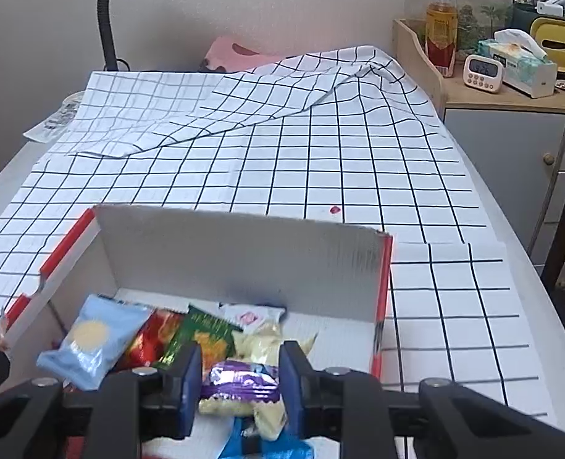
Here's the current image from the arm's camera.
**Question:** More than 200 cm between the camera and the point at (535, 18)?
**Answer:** No

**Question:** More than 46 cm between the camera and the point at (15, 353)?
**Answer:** No

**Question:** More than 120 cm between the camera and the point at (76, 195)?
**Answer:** No

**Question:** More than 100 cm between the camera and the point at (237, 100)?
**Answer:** No

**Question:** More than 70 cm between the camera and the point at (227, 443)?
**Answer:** No

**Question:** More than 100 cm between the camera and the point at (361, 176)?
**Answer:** No

